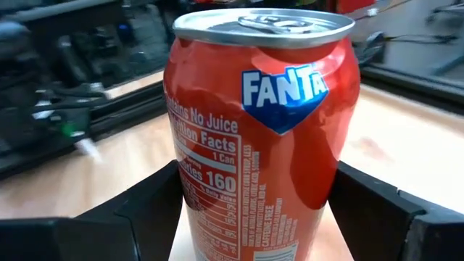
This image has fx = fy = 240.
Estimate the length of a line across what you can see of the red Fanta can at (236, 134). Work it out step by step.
Real span ≈ 5.5 cm
Endpoints: (173, 134), (346, 134)
Span in the image = 346 - 173 = 173 px
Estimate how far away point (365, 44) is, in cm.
28.6
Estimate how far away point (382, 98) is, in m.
0.221
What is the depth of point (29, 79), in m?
0.251
